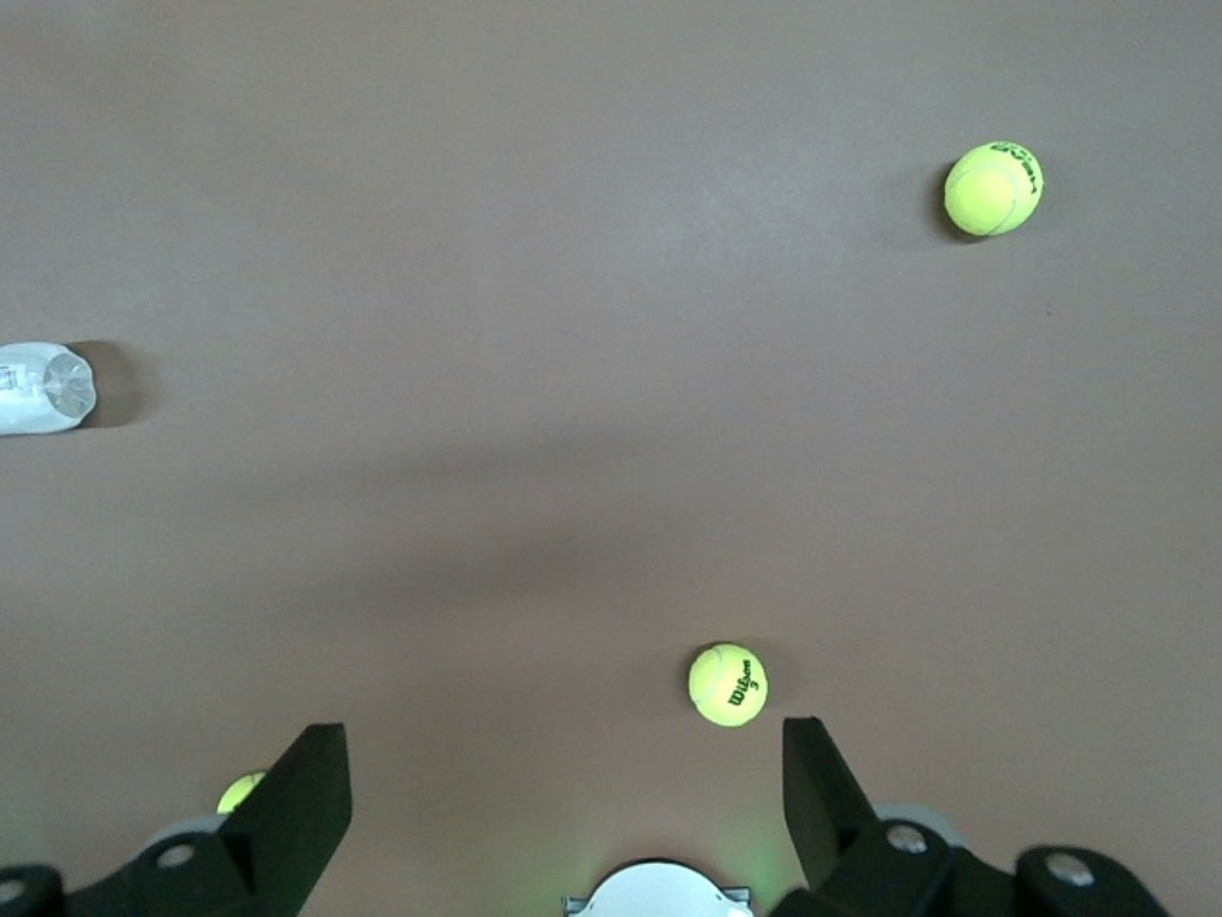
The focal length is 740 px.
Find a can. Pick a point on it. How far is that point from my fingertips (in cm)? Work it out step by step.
Where the fingertips would meet: pixel (567, 730), depth ≈ 16.4 cm
Can: pixel (42, 388), depth ≈ 59.3 cm
Forward = object depth − fingertip depth = 59.3 − 16.4 = 42.9 cm
Right of the fingertips ≈ -45.4 cm
Down from the fingertips ≈ -11.9 cm
Total distance = √(forward² + right² + down²) = √(42.9² + (-45.4)² + (-11.9)²) = 63.6 cm
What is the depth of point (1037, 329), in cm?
60.7
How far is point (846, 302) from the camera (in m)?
0.609
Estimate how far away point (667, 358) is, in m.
0.623
